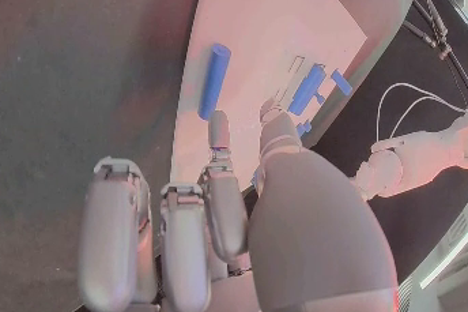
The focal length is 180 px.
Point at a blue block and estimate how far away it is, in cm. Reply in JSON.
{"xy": [221, 56], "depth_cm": 11.3}
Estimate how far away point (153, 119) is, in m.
0.130
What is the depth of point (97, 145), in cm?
10.1
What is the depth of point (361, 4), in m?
0.218
